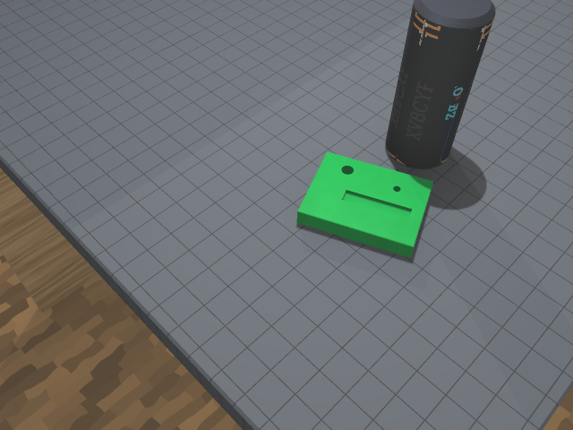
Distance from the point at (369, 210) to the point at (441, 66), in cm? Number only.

11

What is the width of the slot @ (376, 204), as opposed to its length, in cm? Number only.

1

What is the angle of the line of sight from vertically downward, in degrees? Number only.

39

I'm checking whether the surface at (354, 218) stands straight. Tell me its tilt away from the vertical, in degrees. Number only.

90

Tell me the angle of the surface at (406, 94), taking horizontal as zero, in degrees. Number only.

90

